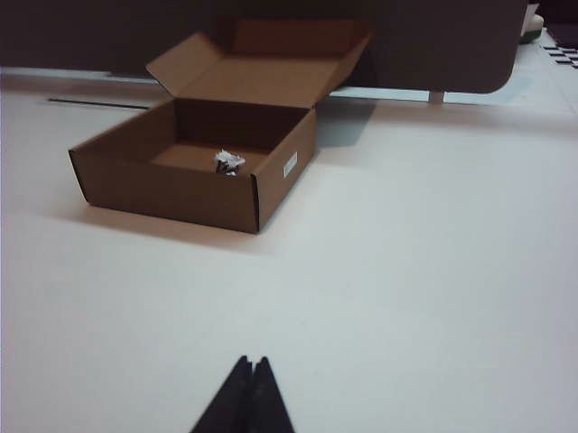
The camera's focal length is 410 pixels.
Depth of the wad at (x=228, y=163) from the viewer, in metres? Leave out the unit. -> 0.467
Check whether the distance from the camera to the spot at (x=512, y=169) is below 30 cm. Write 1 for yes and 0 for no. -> 0
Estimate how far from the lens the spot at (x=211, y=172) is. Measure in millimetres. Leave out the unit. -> 367
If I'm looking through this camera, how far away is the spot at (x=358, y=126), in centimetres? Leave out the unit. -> 61.2
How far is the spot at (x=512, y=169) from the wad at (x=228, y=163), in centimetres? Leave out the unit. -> 33.1
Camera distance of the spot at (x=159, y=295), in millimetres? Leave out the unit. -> 328
